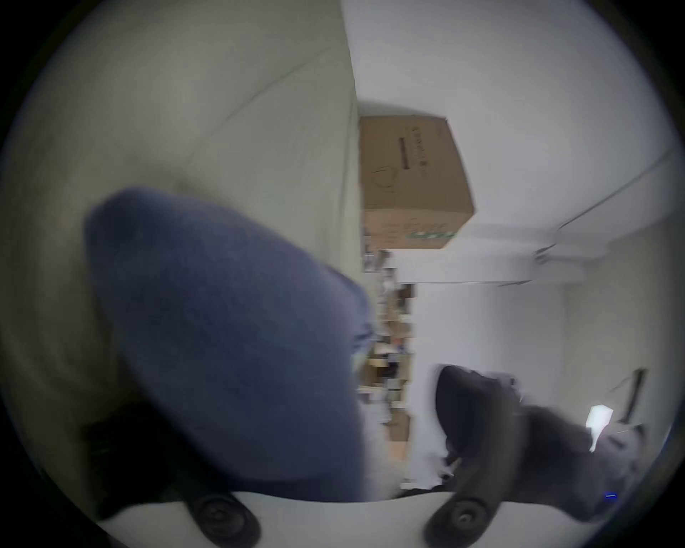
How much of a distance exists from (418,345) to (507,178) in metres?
2.68

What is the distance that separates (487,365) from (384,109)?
154.15 inches

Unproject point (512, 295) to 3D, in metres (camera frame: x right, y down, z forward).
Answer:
(3.123, 0.389, 2.873)

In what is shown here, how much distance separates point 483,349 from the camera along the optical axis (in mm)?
2825

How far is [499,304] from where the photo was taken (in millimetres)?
2900

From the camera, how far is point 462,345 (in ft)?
9.53

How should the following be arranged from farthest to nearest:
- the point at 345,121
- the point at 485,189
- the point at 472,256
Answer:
1. the point at 472,256
2. the point at 485,189
3. the point at 345,121

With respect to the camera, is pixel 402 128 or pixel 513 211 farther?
pixel 513 211

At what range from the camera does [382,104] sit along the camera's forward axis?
0.78m

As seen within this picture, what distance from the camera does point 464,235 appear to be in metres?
2.25

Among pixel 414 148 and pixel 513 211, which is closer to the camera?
pixel 414 148

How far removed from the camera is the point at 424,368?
2930 millimetres

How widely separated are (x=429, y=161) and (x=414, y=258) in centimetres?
245.8

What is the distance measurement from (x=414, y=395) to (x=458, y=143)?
3.43 meters

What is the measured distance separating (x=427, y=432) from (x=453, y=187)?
12.630 feet

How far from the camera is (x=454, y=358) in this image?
288.8cm

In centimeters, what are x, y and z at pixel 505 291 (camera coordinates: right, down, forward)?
(294.6, 30.5, 290.9)

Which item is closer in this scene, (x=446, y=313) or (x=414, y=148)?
(x=414, y=148)

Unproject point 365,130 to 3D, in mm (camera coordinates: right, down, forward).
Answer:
(114, -718, 842)

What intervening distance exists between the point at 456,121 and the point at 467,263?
268.8cm

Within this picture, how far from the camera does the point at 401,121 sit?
827 millimetres

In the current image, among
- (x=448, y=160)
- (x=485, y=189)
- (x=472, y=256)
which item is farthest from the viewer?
(x=472, y=256)

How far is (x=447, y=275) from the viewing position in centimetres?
299.3
